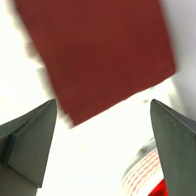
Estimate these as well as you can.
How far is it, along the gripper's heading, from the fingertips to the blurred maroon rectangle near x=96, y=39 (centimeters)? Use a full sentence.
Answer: To be level with the blurred maroon rectangle near x=96, y=39, the gripper must still advance 16.4 cm.
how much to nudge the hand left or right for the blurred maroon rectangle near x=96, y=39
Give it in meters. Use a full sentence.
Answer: Measured sideways from the fingers, the position of the blurred maroon rectangle near x=96, y=39 is 0.012 m left.
